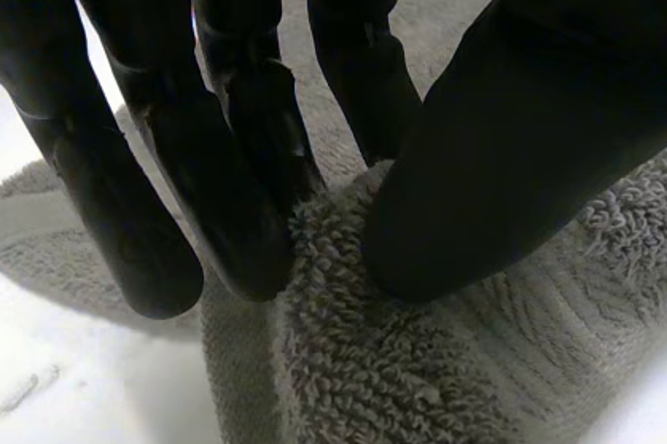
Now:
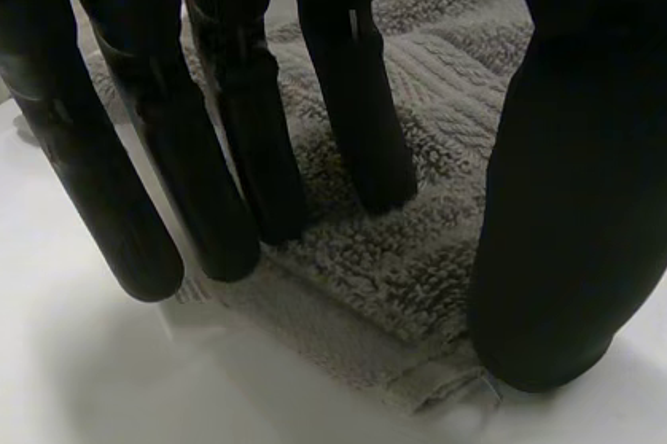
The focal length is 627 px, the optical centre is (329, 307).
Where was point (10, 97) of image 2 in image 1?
out of view
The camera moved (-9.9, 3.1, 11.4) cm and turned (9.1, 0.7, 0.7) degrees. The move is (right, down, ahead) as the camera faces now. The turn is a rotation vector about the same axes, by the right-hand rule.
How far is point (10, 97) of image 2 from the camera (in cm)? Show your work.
In image 1: out of view, so can't triangulate
Estimated depth: about 55.9 cm
